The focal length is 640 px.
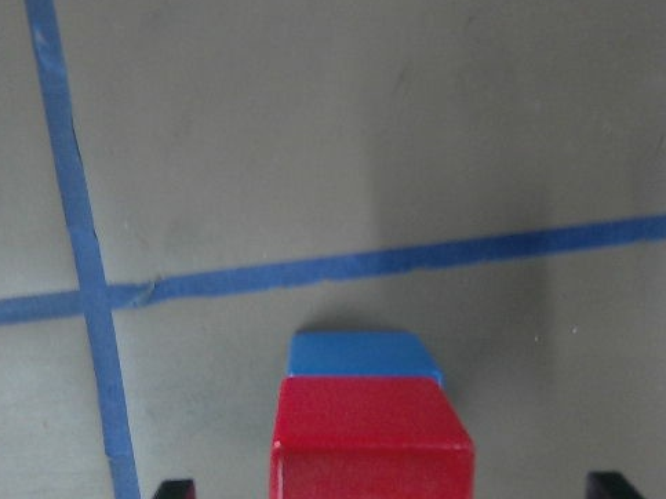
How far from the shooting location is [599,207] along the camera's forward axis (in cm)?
24.2

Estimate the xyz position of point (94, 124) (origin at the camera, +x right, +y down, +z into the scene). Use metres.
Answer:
(-0.086, -0.045, 0.232)

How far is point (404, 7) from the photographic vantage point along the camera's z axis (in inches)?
9.06

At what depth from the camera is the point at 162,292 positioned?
24.1cm

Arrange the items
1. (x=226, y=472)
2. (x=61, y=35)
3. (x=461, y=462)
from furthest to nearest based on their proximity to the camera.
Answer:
(x=226, y=472)
(x=61, y=35)
(x=461, y=462)

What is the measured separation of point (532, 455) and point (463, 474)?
0.117 meters

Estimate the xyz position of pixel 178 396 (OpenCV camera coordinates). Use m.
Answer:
(-0.059, 0.057, 0.247)

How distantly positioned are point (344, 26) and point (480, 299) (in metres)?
0.113

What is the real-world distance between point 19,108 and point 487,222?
17.5 centimetres

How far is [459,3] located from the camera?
230 millimetres

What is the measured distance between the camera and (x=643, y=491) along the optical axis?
259 mm

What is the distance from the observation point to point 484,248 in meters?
0.243

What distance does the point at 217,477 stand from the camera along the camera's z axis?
0.826ft

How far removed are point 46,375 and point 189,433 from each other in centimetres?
5.8

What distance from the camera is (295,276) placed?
0.242 m

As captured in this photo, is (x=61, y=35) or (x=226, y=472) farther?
(x=226, y=472)

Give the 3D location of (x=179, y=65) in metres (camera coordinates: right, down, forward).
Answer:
(-0.055, -0.066, 0.230)

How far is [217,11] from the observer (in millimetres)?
228

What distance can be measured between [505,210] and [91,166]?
0.153m

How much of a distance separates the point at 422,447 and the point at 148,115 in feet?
0.501

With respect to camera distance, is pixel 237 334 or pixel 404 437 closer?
pixel 404 437

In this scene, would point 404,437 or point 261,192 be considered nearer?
point 404,437

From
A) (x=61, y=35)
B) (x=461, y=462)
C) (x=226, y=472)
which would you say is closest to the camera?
(x=461, y=462)
